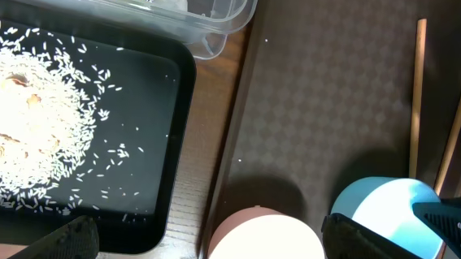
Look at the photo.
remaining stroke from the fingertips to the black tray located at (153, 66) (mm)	181
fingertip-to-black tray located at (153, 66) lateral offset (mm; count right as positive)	-52
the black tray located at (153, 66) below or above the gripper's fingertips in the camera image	above
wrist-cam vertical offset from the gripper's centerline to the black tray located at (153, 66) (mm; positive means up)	+21
